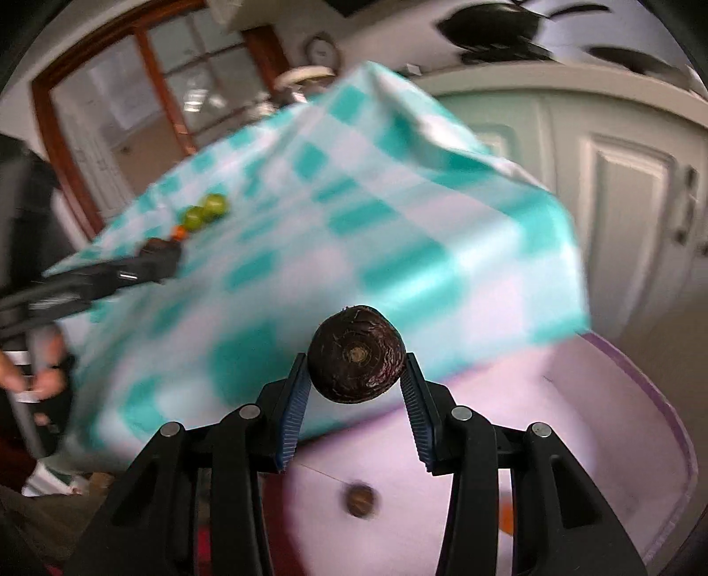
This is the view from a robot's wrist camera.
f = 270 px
Depth reading at pixel (522, 274)?
Approximately 165 millimeters

What's nearer the camera in this picture, pixel (430, 171) or pixel (286, 384)?
Pixel (286, 384)

From where the camera is, is pixel (255, 207) the more distant one compared to pixel (394, 444)?
Yes

Pixel (333, 199): more than 700 millimeters from the lens or not?
No

I want to know how far pixel (170, 428) is from the camera.
Approximately 63 millimeters

how far is it pixel (170, 428) to pixel (286, 384)
Approximately 46 millimeters

What is the direct line distance between pixel (394, 444) and pixel (255, 207)?
Approximately 427 millimeters

